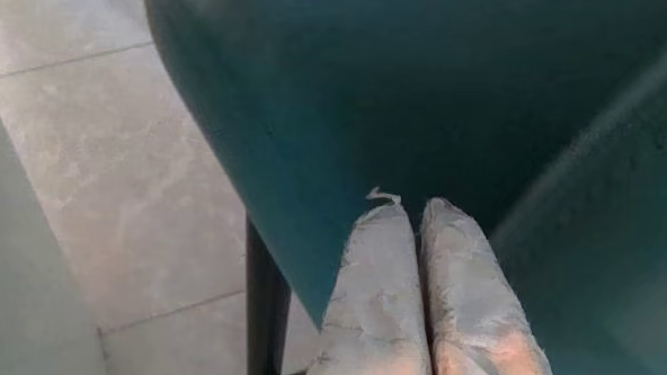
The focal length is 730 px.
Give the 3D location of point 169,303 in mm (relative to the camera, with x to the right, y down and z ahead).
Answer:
(-214, 154, 957)

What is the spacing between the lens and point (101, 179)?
1.13 metres

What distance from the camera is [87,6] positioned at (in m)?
1.48

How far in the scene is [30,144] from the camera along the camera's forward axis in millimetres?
1180

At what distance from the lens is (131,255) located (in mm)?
1018

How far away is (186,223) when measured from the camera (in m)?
1.06

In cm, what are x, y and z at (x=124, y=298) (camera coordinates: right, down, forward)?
(-27.5, 14.9, 96.2)

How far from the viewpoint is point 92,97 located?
1271 millimetres

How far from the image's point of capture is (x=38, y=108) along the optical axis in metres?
1.25

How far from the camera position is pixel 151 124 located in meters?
1.23

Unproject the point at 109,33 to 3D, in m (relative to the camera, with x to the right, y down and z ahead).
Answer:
(-0.416, -0.285, 1.413)

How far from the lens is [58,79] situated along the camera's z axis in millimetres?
1311
